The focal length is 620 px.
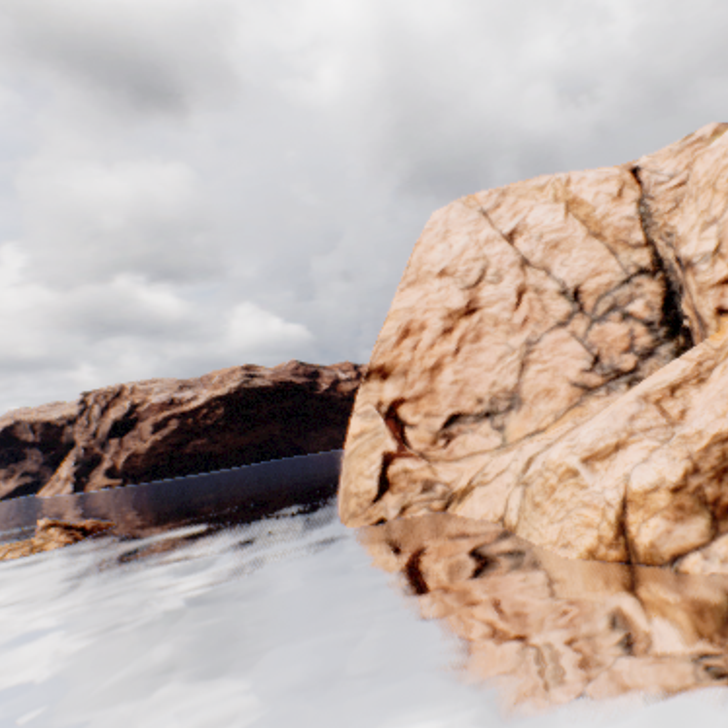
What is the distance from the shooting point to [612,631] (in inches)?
803

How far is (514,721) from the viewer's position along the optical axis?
1666 cm

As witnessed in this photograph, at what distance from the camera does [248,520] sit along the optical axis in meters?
53.9

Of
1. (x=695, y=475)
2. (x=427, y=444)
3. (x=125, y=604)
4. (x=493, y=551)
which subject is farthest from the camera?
(x=427, y=444)

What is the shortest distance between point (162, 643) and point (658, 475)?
22373 mm

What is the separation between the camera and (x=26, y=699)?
25.8 meters

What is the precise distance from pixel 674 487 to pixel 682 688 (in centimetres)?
1122

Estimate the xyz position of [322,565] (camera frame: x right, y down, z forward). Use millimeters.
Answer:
(-1900, 10927, 35865)

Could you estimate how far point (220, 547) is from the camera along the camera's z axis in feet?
150

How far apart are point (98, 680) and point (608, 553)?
68.5ft

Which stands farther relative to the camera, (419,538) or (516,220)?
(516,220)

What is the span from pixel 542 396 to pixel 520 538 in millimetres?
18368

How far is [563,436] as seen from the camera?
1533 inches

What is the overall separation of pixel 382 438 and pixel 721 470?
27922 mm

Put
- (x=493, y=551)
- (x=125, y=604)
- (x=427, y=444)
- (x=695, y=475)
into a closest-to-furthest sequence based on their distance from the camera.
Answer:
(x=695, y=475)
(x=493, y=551)
(x=125, y=604)
(x=427, y=444)

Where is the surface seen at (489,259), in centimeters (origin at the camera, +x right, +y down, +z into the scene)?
(1227, -999, 5773)

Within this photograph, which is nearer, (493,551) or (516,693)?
(516,693)

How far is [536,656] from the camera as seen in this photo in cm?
1984

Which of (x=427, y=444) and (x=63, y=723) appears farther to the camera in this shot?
(x=427, y=444)

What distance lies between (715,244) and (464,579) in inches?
1045

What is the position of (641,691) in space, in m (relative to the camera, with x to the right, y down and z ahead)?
(7.62, 8.89, 16.52)

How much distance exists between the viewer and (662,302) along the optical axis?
4680 cm

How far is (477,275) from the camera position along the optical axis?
5769 cm
